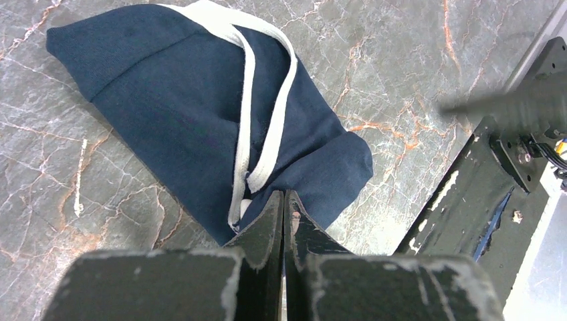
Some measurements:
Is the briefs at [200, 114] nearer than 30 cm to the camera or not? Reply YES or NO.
YES
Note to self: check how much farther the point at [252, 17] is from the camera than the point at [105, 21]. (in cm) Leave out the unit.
3.9
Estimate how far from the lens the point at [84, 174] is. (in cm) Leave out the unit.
12.6
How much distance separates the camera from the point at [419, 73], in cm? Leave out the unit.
23.0
